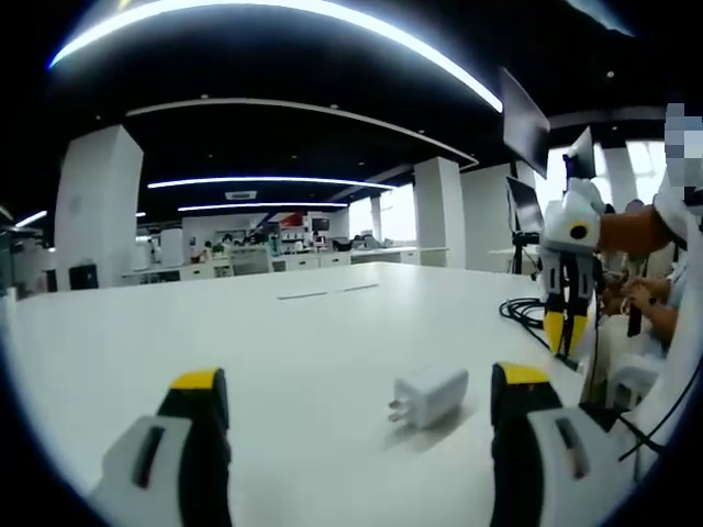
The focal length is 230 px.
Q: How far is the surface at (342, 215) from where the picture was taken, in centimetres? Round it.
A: 626 cm
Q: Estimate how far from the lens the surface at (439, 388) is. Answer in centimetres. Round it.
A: 13 cm
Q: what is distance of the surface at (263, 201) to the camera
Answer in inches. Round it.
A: 224 in
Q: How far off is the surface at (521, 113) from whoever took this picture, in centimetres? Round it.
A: 62 cm
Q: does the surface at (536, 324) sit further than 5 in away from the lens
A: Yes
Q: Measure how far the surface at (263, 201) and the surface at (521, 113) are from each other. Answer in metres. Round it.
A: 6.05 m
